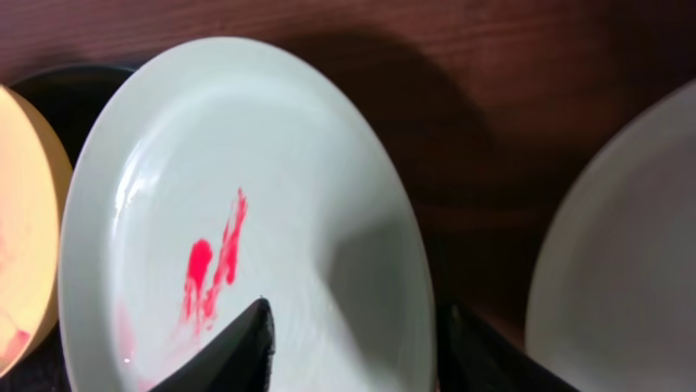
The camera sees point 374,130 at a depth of 15 cm.
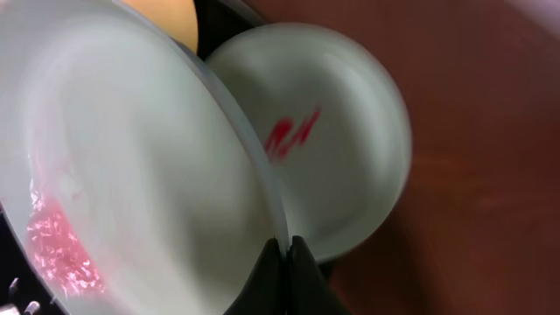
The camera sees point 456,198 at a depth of 33 cm.
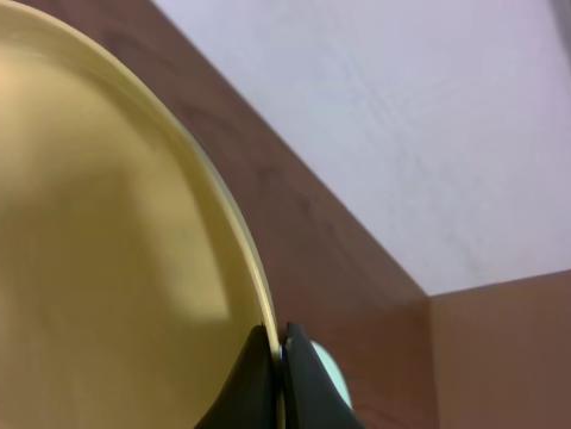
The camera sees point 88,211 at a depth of 12 cm.
